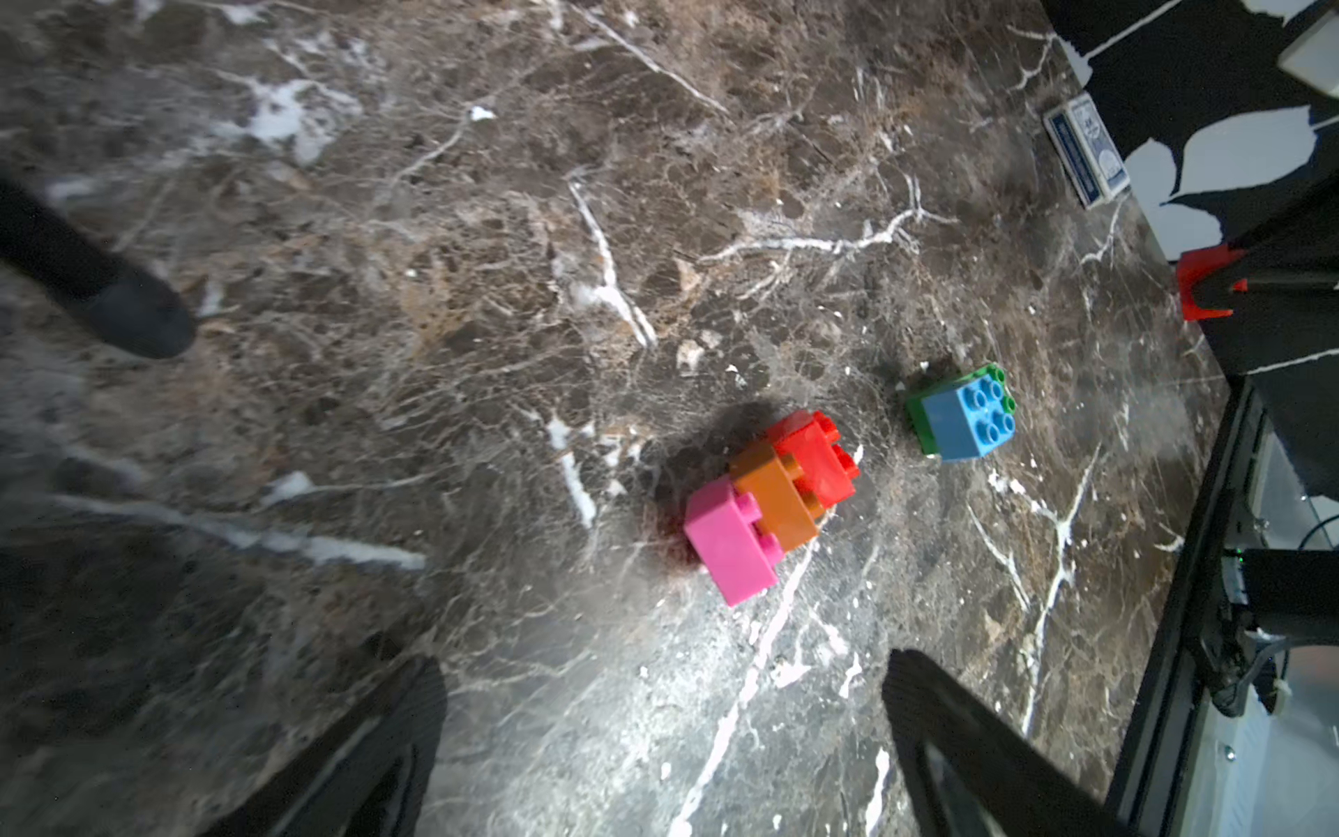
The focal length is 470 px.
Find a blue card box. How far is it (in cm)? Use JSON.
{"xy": [1088, 157], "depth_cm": 42.4}
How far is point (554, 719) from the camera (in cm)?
15.2
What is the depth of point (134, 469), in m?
0.121
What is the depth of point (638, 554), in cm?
17.7
